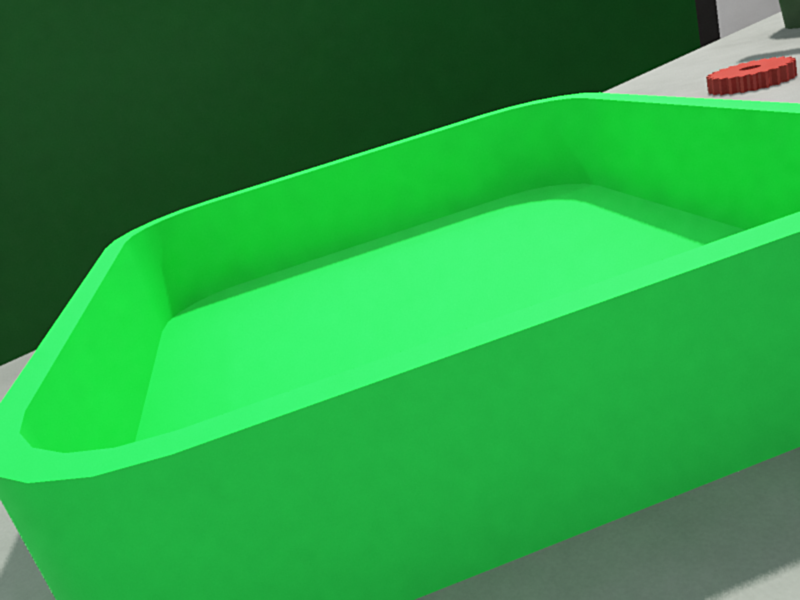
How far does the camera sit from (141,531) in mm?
113

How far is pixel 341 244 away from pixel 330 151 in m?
0.38

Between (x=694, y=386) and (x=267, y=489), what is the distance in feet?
0.24

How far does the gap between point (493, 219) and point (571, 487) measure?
20.1 centimetres

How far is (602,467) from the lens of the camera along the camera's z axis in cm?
12.7

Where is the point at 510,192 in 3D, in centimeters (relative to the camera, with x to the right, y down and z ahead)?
(5.2, -5.1, 34.5)

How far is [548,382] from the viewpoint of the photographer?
0.12 meters

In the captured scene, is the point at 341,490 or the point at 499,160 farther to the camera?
the point at 499,160

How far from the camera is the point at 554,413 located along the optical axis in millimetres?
122

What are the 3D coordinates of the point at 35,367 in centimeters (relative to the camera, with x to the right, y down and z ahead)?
(-8.3, 1.5, 16.6)

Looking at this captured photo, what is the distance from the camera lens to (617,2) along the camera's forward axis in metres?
0.94

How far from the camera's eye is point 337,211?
12.99 inches

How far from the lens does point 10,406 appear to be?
0.15 metres

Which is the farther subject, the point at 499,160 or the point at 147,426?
the point at 499,160

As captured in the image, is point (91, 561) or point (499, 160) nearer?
point (91, 561)

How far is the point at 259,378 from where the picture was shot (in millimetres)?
225

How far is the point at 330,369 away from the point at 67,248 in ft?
1.36

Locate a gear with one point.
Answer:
(752, 76)
